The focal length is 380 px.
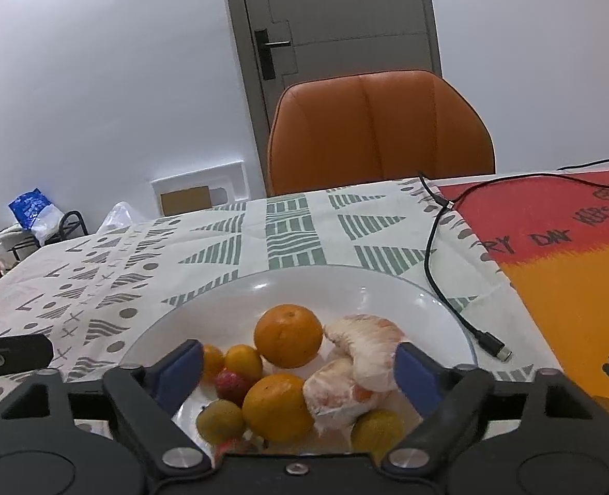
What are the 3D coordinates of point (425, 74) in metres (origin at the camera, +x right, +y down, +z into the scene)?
(0.272, -0.386, 0.773)

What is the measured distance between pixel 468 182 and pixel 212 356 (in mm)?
439

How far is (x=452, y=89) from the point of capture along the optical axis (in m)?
0.749

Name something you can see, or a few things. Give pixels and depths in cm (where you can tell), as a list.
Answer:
- white plate [204,306]: 27.1 cm
- black cable [428,265]
- orange chair [380,131]: 78.9 cm

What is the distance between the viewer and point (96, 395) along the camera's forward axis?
0.077m

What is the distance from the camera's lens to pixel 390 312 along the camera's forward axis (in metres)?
0.239

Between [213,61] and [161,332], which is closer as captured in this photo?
[161,332]

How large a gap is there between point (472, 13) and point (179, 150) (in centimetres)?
138.3

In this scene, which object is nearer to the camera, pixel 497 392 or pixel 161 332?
pixel 497 392

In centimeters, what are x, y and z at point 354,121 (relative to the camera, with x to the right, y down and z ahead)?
(10.5, -26.4, 77.6)

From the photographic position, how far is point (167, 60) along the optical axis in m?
1.514

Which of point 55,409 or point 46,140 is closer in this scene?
point 55,409

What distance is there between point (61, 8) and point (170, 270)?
72.74 inches

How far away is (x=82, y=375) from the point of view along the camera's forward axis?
264 mm

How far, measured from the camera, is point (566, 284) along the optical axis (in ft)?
0.896

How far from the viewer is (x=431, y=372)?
102 millimetres

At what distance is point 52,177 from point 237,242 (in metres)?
1.830

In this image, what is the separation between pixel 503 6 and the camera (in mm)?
894
